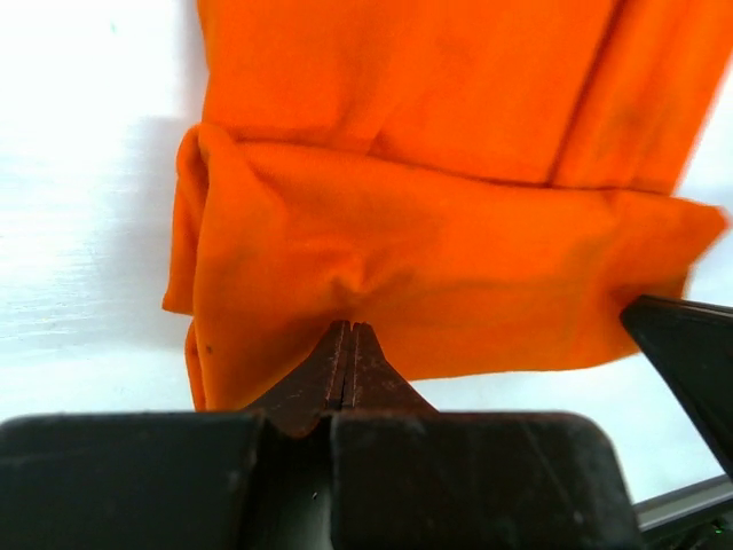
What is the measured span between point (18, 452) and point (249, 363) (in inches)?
4.28

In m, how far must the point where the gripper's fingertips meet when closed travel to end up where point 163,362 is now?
0.068

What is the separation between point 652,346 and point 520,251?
6.4cm

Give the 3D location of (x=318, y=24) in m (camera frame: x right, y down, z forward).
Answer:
(-0.014, -0.070, 0.120)

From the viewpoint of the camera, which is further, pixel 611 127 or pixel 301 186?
pixel 611 127

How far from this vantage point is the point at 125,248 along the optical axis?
0.439 ft

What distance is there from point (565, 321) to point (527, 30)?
11.5 cm

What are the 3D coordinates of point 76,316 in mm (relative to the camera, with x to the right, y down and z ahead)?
(-91, 11, 138)

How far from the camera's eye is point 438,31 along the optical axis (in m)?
0.134

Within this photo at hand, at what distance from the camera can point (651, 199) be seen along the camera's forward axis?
18.8 centimetres

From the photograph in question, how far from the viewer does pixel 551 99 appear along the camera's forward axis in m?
0.160

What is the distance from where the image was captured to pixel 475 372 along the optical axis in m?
0.187

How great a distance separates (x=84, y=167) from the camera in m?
0.120

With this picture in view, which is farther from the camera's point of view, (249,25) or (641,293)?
(641,293)

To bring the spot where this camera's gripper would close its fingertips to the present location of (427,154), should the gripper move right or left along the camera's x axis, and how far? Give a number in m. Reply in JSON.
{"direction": "right", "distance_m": 0.026}

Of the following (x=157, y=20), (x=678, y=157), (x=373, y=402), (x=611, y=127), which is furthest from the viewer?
(x=678, y=157)

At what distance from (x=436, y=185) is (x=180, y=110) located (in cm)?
8.0

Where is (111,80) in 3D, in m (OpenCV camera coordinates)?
(-0.066, -0.052, 0.114)

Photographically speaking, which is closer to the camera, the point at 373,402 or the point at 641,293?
the point at 373,402

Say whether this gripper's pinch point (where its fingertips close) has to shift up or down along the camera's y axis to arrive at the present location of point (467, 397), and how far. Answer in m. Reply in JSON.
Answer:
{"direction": "down", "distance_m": 0.041}

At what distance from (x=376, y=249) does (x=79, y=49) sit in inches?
3.73

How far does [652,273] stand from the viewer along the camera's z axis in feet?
0.644

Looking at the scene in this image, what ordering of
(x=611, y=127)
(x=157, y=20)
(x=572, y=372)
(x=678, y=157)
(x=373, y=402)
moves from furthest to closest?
(x=572, y=372)
(x=678, y=157)
(x=611, y=127)
(x=157, y=20)
(x=373, y=402)

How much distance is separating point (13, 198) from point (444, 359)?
0.148m

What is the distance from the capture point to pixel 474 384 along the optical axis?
0.719 feet

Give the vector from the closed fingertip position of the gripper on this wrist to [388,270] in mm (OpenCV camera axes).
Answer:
(12, -20, 0)

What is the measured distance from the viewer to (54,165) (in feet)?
0.387
